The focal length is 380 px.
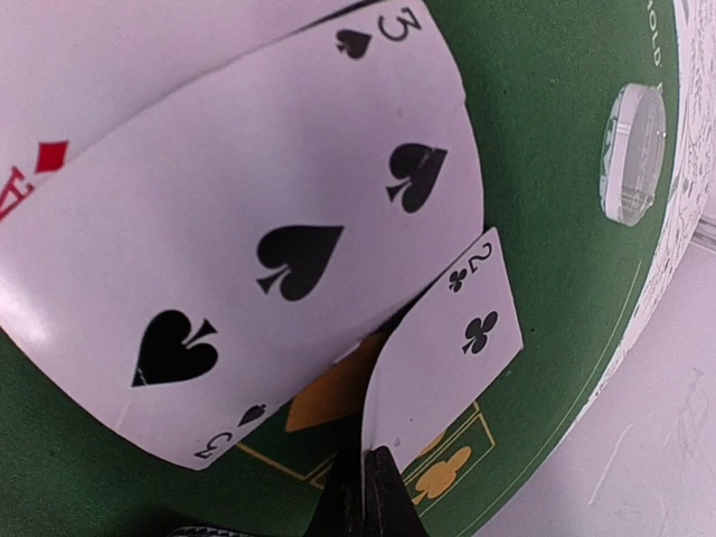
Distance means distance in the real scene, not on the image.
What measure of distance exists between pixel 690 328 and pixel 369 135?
0.467 meters

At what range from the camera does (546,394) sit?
0.169 metres

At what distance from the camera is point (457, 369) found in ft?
0.345

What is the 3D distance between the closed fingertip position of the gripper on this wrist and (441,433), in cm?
3.8

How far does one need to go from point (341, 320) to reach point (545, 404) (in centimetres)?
15.8

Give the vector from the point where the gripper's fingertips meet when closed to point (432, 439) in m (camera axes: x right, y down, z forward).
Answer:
(0.023, 0.005, 0.023)

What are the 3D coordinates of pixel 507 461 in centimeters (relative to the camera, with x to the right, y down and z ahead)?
(8.2, 10.8, 18.2)

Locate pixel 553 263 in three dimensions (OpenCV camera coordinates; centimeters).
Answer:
(6.5, -0.1, 11.8)

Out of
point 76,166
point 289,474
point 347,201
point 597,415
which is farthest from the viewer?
point 597,415

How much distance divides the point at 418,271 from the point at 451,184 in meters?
0.019

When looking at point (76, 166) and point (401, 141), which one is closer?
point (76, 166)

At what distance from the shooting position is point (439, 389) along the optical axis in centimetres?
10.4

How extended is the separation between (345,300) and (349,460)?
0.137 feet

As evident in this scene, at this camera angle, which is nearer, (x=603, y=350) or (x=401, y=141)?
(x=401, y=141)

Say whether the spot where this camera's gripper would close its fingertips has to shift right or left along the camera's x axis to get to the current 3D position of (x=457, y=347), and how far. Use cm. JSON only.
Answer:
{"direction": "right", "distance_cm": 2.5}

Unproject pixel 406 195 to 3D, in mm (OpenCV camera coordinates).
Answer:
(8, -13, 68)

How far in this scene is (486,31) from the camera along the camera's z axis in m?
0.068

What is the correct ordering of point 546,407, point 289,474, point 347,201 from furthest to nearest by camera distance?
point 546,407 → point 289,474 → point 347,201

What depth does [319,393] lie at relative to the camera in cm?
8.1

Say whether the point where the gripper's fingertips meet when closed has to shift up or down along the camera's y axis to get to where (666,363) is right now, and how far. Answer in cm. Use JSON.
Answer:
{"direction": "down", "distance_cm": 5.1}

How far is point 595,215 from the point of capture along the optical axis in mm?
126

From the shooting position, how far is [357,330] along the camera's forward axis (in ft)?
0.250

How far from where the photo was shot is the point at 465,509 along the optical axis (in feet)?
0.600

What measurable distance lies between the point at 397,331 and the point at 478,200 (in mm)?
34

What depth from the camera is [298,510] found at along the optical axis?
9.5 cm

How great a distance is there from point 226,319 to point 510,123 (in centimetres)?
7.5

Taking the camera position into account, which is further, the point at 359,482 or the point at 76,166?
the point at 359,482
